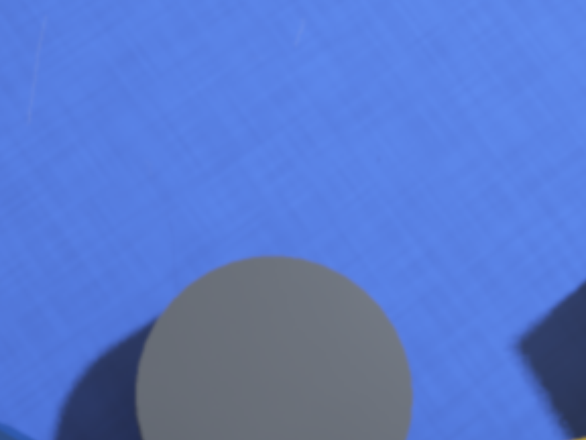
pixel (530, 381) to the cap located at (273, 396) depth separation: 0.034m
pixel (538, 174) depth from viewpoint: 0.261m
d(pixel (538, 174), the cap located at (273, 396)): 0.086m
pixel (190, 386) range from camera: 0.215m
